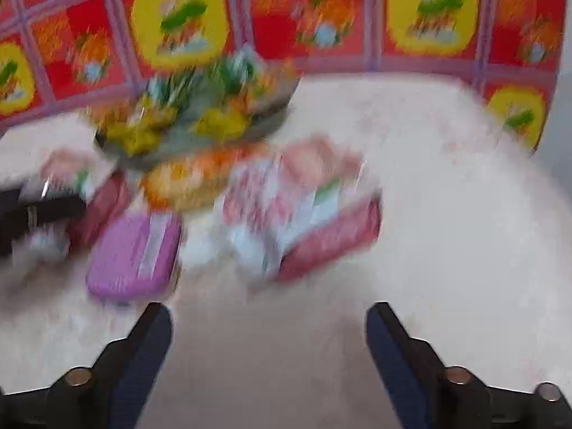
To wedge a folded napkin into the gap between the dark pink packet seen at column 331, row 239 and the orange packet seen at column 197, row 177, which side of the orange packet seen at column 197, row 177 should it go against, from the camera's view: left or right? right
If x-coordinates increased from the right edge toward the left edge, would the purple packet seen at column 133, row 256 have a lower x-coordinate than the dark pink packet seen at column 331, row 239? no
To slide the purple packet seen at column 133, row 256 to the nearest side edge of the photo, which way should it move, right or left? left
